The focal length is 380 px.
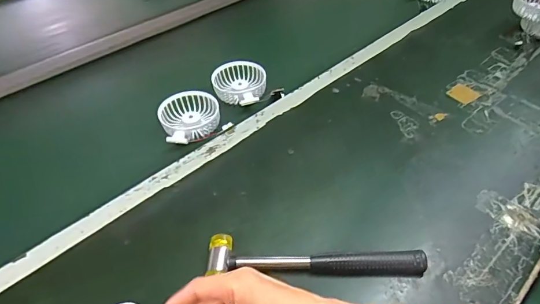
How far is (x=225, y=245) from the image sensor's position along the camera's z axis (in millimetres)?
431

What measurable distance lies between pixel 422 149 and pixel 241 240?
0.944 feet

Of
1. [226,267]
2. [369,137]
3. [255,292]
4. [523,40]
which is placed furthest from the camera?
[523,40]

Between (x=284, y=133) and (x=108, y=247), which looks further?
(x=284, y=133)

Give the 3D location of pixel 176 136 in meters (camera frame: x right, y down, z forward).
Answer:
(-0.132, -0.022, 0.587)

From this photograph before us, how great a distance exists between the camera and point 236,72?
0.68 m

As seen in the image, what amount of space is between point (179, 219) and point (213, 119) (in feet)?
0.63

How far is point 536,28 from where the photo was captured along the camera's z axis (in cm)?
70.5

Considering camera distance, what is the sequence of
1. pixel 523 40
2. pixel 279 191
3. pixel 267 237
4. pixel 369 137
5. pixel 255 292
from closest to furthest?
pixel 255 292 < pixel 267 237 < pixel 279 191 < pixel 369 137 < pixel 523 40

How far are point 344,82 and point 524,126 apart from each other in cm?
29.9

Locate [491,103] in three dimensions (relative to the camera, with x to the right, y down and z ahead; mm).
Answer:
(366, -81, 596)

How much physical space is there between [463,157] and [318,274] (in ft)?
0.93

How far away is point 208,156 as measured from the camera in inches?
22.17

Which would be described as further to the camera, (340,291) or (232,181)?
(232,181)

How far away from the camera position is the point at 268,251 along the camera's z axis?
0.44m

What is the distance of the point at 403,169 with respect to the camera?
1.668 feet

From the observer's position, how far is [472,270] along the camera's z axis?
408 mm

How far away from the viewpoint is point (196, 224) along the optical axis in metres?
0.48

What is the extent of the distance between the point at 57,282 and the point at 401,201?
396 mm

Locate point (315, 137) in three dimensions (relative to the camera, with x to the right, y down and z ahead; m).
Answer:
(0.068, -0.020, 0.561)

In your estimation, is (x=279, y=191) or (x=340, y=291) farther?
(x=279, y=191)

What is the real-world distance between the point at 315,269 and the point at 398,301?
0.10 meters

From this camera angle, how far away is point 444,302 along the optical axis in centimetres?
38.5
